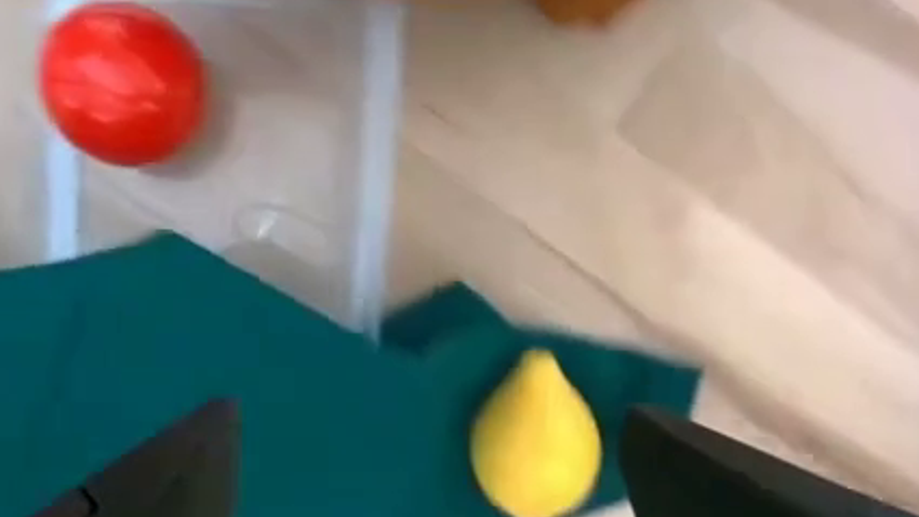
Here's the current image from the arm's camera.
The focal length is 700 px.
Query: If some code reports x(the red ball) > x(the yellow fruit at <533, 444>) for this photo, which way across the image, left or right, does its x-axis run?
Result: left
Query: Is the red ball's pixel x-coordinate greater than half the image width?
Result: no
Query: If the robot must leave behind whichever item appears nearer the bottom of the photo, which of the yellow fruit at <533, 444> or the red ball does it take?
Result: the red ball
